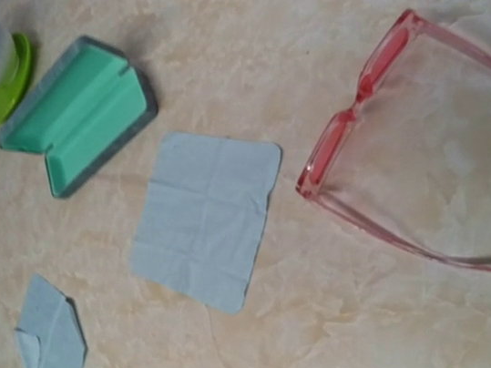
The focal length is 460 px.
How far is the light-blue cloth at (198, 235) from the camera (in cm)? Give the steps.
True span: about 13.6 cm
Edge pixels: (183, 293), (224, 139)
Apparent span = sqrt((224 - 183)^2 + (293 - 139)^2) = 159 px
Depth = focal length * true span / apparent span = 460 * 13.6 / 159 = 39.3 cm
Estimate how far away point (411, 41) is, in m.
0.313
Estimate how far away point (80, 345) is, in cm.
45.6
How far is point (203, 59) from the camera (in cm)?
42.5
